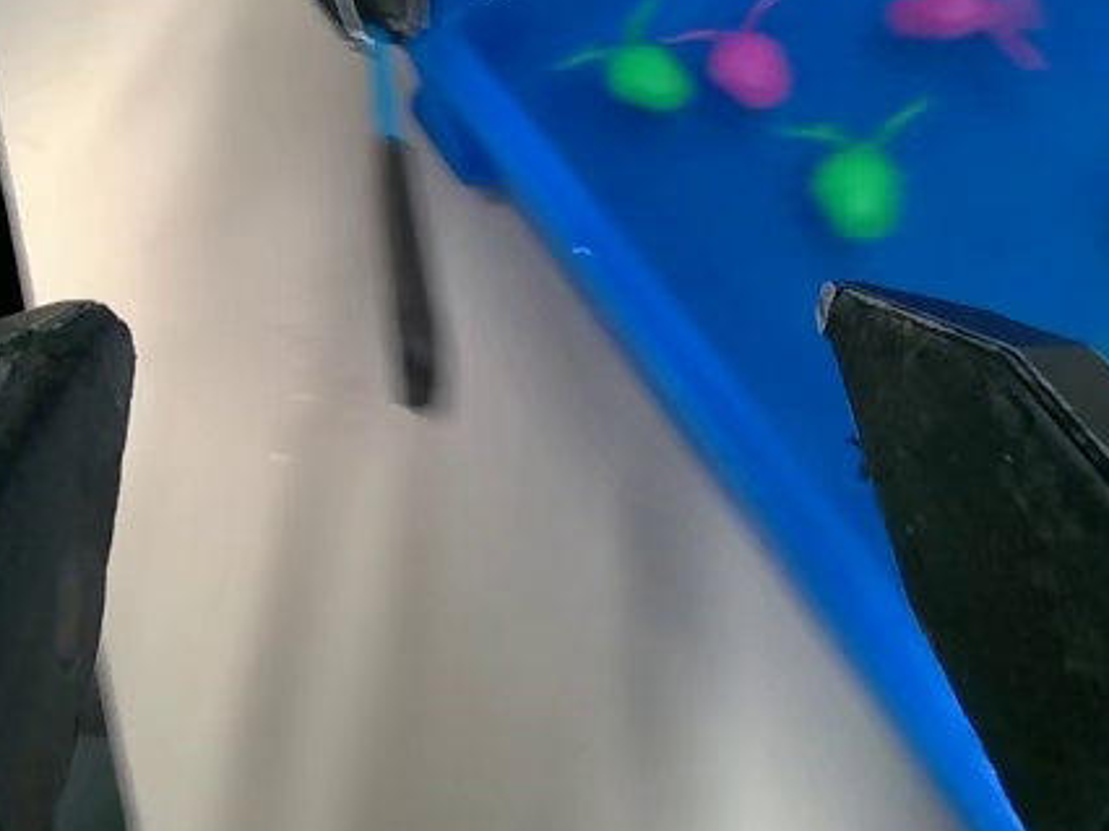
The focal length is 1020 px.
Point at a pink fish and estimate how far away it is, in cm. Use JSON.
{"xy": [956, 6], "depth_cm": 25.2}
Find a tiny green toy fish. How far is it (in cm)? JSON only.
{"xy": [852, 186], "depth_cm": 23.6}
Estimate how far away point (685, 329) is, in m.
0.180
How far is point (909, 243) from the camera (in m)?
0.233
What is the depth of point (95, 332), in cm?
8.8
